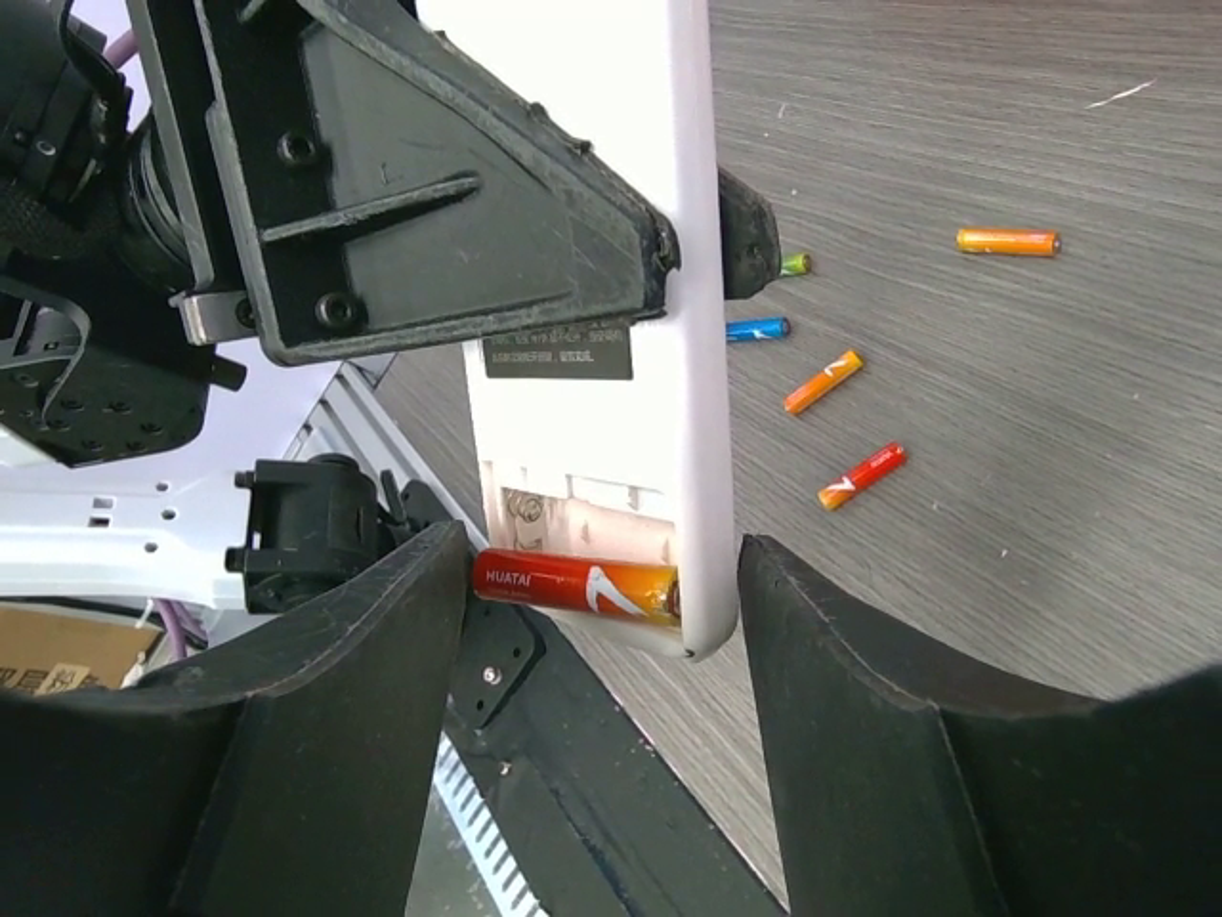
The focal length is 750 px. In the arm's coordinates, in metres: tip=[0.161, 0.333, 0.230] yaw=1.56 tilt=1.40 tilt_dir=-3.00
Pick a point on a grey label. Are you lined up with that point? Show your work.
Grey label: pixel (558, 352)
Going straight down, the gripper lands at: (599, 548)
Error right in the image: about 0.021 m (as if seen from straight overhead; perspective puts the point's pixel left of the landing spot)
Error up in the image: about 0.019 m
Image right, in the arm's axes = (cos(yaw), sin(yaw)) = (cos(1.56), sin(1.56)) = (0.011, 1.000)
Image up, in the arm's axes = (-sin(yaw), cos(yaw)) = (-1.000, 0.011)
Move = error right * image right + error up * image up = 0.021 * (0.011, 1.000) + 0.019 * (-1.000, 0.011) = (-0.019, 0.021) m
Goal = tip + move = (0.161, 0.333) + (-0.019, 0.021) = (0.142, 0.354) m
Distance to move = sqrt((-0.019)^2 + 0.021^2) = 0.028 m
Lined up (within 0.02 m)? 0.028 >= 0.02, so no
